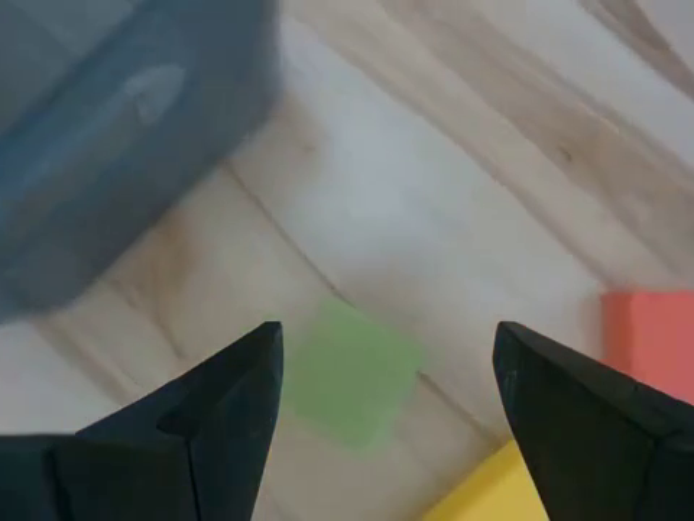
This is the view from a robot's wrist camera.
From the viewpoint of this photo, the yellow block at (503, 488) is 129 mm away.
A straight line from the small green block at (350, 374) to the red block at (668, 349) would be 92 mm long.
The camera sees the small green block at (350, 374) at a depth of 143 mm.
